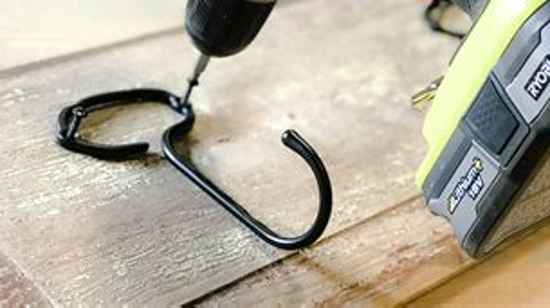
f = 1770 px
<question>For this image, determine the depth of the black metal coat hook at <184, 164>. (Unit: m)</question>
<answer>1.019 meters.</answer>
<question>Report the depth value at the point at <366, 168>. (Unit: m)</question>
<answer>1.061 meters.</answer>
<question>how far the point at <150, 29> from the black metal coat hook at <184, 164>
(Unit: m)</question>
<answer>0.168 meters.</answer>
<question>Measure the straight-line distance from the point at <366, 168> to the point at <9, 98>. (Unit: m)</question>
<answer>0.216 meters.</answer>
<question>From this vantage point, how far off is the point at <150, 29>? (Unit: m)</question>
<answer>1.167 meters.</answer>
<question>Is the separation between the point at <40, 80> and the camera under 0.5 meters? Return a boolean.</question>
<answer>False</answer>
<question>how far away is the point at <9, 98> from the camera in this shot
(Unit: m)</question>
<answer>1.034 meters.</answer>
